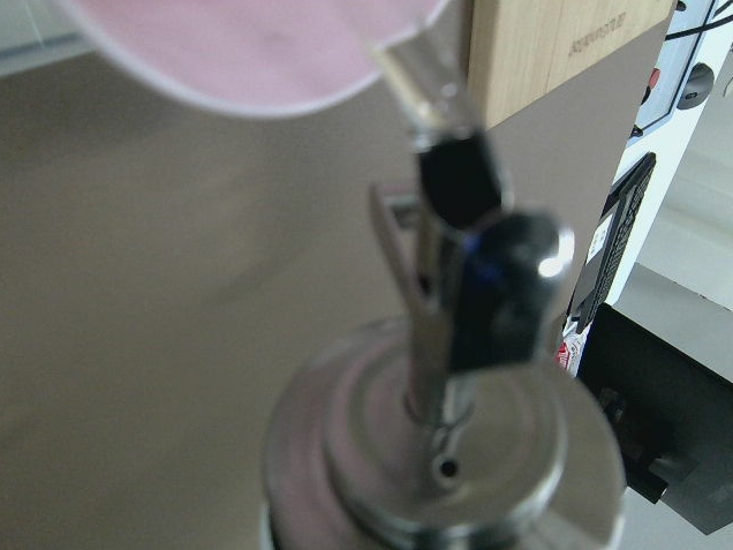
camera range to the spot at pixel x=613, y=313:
76.3 cm
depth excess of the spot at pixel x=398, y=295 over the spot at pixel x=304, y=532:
26.5 cm
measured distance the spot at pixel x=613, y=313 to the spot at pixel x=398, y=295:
50.4 cm
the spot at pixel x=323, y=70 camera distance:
8.4 cm
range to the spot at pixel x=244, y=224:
24.7 cm
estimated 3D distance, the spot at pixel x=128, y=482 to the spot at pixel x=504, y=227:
26.9 cm
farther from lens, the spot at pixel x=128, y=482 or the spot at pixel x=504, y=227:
the spot at pixel x=128, y=482
